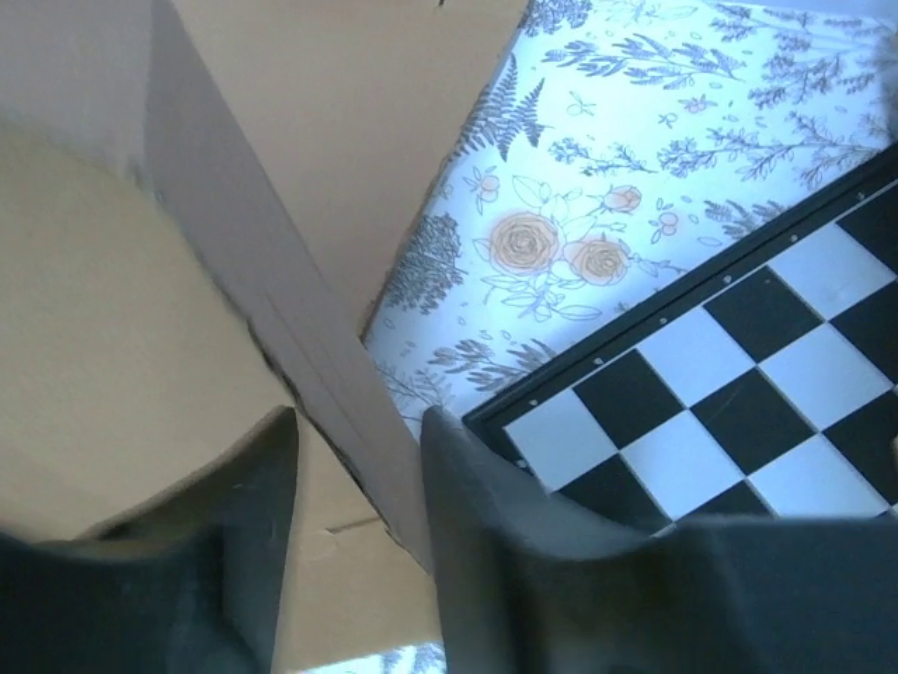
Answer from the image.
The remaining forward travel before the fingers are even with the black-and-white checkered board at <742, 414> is six centimetres.
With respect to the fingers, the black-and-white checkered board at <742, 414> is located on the right.
